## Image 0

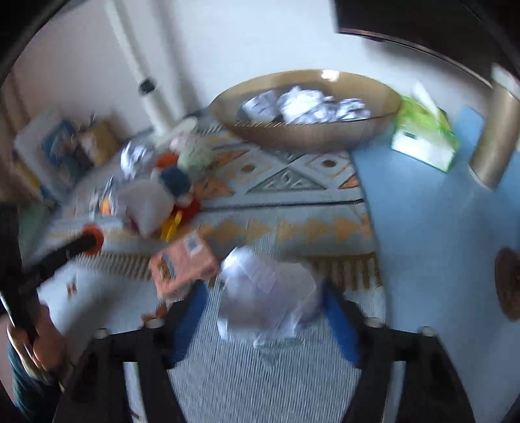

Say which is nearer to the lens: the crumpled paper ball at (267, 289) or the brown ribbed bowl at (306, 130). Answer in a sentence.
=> Depth-wise, of the crumpled paper ball at (267, 289) and the brown ribbed bowl at (306, 130), the nearer is the crumpled paper ball.
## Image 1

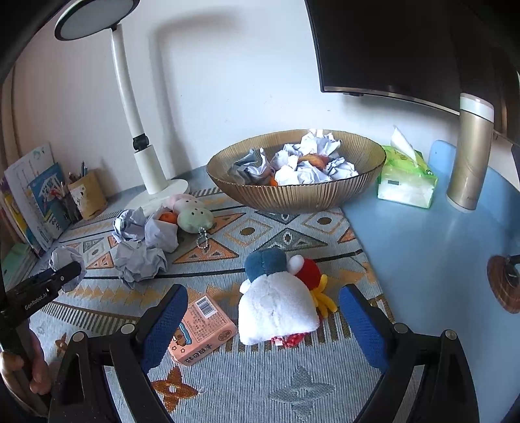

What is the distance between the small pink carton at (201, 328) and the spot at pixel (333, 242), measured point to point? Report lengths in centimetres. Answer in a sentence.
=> Measured point to point, the small pink carton at (201, 328) and the spot at pixel (333, 242) are 16.6 cm apart.
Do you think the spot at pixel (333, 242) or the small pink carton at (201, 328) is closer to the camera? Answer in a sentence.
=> The spot at pixel (333, 242) and the small pink carton at (201, 328) differ in depth, and the closer of them is the small pink carton at (201, 328).
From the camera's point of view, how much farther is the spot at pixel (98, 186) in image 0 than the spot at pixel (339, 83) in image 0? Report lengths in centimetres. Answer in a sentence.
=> The spot at pixel (98, 186) in image 0 is more remote from the camera than the spot at pixel (339, 83) in image 0 by 7.4 cm.
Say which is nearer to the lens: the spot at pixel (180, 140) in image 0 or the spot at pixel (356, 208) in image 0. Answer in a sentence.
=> Looking at the spot at pixel (180, 140) in image 0 and the spot at pixel (356, 208) in image 0, what sits nearer the lens is the spot at pixel (356, 208) in image 0.
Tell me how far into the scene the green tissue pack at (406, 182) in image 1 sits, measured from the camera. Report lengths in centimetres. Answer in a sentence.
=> Relative to the camera, the green tissue pack at (406, 182) in image 1 sits at a depth of 23.8 cm.
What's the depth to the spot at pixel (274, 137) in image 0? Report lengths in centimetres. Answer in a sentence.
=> The distance between the camera and the spot at pixel (274, 137) in image 0 comes out to 18.5 cm.
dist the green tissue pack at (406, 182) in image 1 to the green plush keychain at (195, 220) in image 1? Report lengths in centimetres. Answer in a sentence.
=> The distance from the green tissue pack at (406, 182) in image 1 to the green plush keychain at (195, 220) in image 1 is 31.1 cm.
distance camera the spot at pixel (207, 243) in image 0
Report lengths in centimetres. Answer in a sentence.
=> The spot at pixel (207, 243) in image 0 has a depth from the camera of 19.3 cm.
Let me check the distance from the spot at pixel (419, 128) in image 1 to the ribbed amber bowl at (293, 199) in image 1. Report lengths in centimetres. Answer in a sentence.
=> The distance of the spot at pixel (419, 128) in image 1 from the ribbed amber bowl at (293, 199) in image 1 is about 47.7 cm.
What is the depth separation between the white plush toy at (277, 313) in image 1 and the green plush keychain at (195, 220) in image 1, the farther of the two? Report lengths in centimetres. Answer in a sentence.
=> Measured from the camera, the green plush keychain at (195, 220) in image 1 sits behind the white plush toy at (277, 313) in image 1 by 12.2 cm.
